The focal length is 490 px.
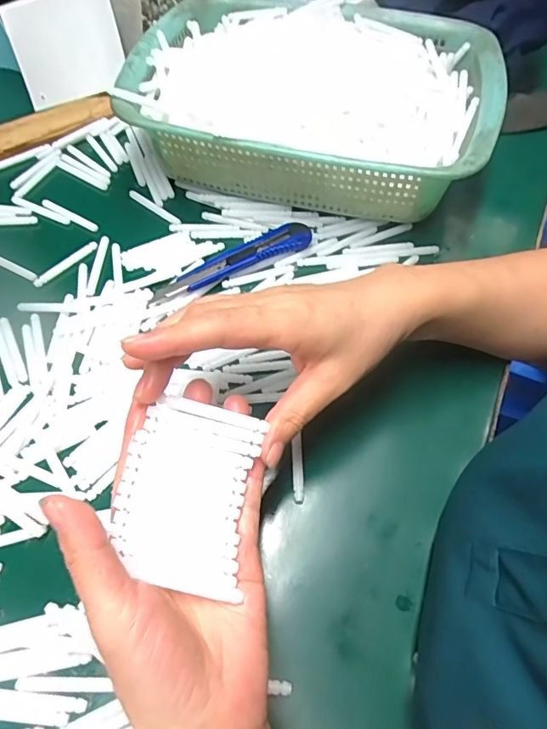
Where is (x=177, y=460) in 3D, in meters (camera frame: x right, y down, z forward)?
(-0.047, 0.047, 0.239)

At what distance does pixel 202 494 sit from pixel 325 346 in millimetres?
95

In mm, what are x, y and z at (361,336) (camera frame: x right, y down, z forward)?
(45, -15, 252)

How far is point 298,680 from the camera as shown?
0.267 metres

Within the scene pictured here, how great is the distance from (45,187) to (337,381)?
1.104 feet

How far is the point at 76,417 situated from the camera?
1.065 ft

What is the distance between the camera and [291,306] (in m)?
0.239

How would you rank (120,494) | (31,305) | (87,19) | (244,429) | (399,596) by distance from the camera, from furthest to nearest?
(87,19) > (31,305) > (399,596) > (244,429) > (120,494)

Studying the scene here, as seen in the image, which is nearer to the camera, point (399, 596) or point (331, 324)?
point (331, 324)

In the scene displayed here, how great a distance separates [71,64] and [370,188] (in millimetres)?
326

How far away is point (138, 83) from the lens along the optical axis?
39.5cm

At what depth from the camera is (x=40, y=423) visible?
322 millimetres

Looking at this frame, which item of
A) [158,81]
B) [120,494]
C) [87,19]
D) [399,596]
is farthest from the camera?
[87,19]

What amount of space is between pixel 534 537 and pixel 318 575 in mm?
120

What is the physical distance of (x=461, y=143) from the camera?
15.59 inches

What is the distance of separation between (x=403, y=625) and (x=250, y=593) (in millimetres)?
97

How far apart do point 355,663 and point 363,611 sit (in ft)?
0.087

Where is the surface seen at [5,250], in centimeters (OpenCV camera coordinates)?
(-21.9, -9.3, 39.9)

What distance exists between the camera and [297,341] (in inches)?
9.28

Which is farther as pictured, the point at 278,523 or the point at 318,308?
the point at 278,523

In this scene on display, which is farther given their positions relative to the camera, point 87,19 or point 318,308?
point 87,19

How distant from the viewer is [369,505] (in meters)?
0.305

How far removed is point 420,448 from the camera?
1.082ft
